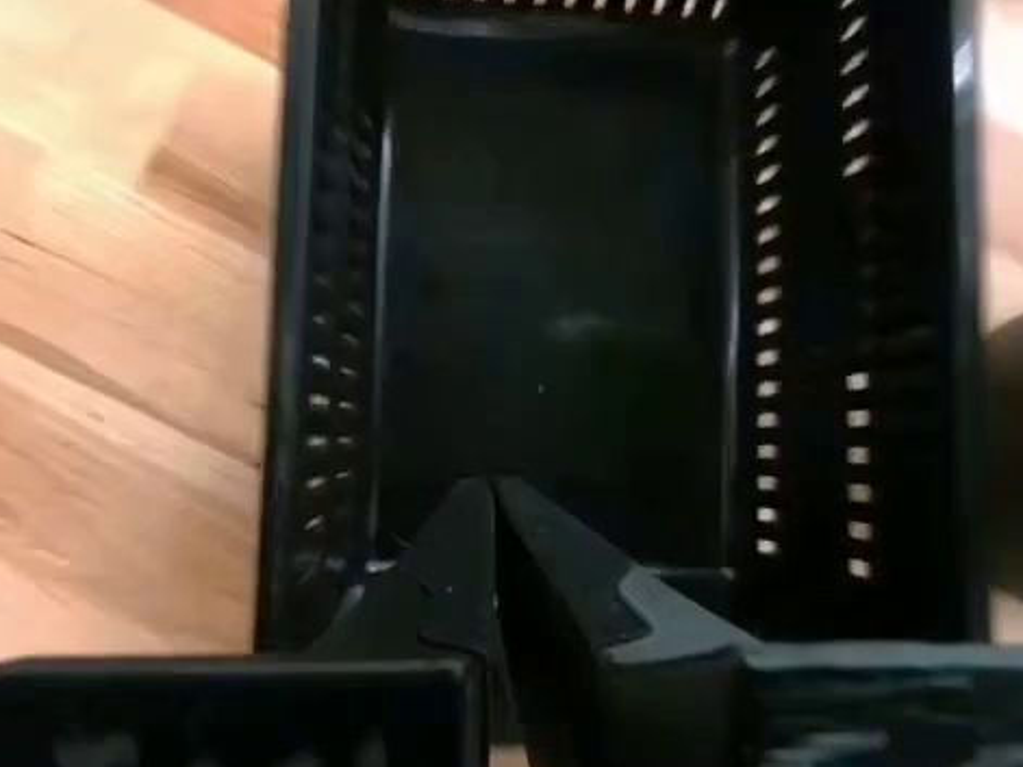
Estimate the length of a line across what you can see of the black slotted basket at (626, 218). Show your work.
Actual size ~ 12.1 cm
Opposite edges: (274, 321), (978, 321)
Size in pixels = 978 - 274 = 704 px
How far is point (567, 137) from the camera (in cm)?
17.9
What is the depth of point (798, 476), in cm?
15.6
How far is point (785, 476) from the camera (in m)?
0.160
